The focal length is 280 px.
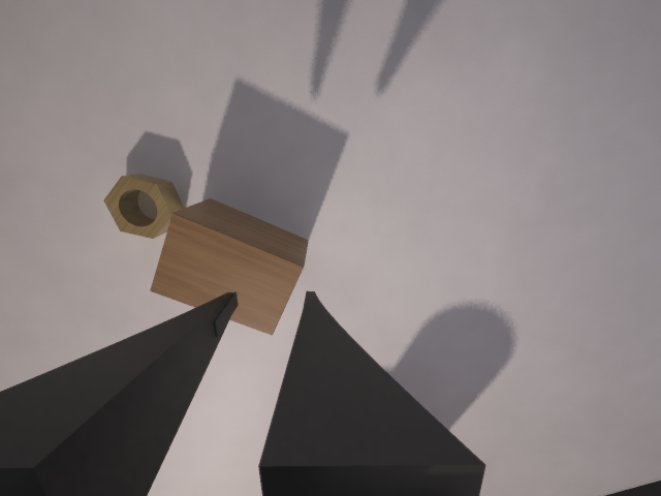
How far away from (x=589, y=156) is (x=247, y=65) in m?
0.209

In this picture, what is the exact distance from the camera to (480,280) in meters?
0.196

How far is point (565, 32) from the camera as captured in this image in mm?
151

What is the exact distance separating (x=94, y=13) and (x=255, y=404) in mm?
266

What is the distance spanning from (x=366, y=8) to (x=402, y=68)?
1.34 inches

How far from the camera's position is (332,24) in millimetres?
147

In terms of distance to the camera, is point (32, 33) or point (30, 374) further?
point (30, 374)

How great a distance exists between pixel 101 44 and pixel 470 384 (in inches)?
12.86

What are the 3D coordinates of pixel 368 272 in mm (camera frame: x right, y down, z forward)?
(26, 17, 192)

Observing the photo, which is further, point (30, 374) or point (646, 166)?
point (30, 374)

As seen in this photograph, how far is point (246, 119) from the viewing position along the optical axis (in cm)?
16.0

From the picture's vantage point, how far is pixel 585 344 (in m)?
0.215

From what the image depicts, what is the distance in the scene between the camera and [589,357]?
21.9 cm

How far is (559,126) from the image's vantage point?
0.544 feet

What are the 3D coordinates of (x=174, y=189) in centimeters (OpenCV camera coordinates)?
(-9.4, -3.5, 16.9)

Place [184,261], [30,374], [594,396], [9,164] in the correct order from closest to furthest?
[184,261] → [9,164] → [30,374] → [594,396]

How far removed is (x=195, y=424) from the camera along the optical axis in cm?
23.0
